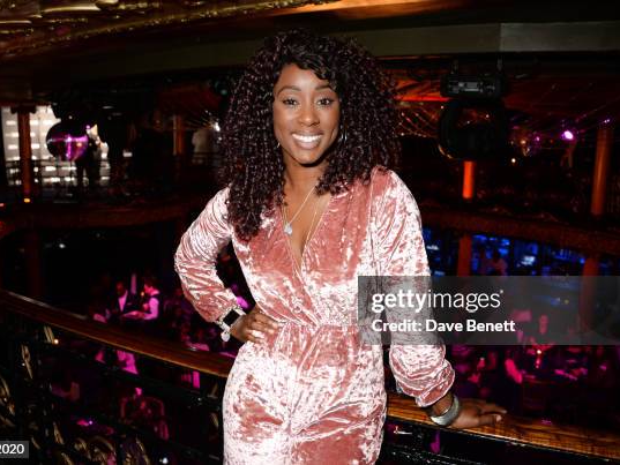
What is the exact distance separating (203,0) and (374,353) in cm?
146

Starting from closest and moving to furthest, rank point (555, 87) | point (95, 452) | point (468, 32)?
point (95, 452), point (468, 32), point (555, 87)

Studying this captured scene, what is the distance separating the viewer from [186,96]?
9278 mm

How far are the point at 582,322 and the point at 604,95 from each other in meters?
6.99

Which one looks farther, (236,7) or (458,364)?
(458,364)

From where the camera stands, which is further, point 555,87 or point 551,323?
point 551,323

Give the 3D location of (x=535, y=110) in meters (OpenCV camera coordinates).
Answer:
(3.35, -1.82, 8.17)

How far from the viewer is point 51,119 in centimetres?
2073

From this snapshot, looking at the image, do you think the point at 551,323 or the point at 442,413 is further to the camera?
the point at 551,323

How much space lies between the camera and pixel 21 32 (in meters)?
2.60

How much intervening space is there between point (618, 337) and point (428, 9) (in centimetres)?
1085

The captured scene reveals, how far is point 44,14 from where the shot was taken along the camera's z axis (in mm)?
2123

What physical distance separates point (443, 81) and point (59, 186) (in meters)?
13.0

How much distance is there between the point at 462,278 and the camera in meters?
13.3

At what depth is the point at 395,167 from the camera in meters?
1.42

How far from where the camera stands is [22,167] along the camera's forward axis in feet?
46.3

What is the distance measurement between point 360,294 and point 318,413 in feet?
1.02

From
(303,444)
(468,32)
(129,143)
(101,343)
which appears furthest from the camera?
(129,143)

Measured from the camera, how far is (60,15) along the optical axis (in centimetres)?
213

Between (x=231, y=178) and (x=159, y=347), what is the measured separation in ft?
2.61

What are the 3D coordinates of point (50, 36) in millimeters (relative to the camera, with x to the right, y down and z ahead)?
(-1368, -1034, 2819)

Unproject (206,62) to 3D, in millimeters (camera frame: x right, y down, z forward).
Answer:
(-1017, -1659, 5278)

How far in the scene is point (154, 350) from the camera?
6.52 feet
